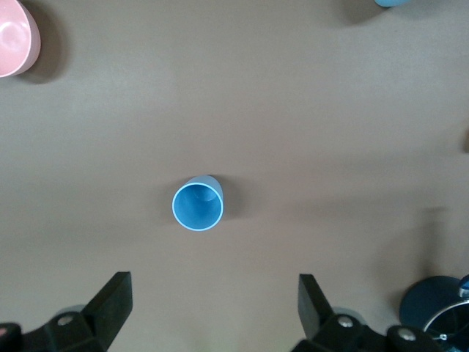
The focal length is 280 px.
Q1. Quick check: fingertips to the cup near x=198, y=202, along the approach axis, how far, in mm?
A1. About 355 millimetres along the axis.

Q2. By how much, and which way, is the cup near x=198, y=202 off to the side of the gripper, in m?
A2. My estimate is 0.06 metres left.

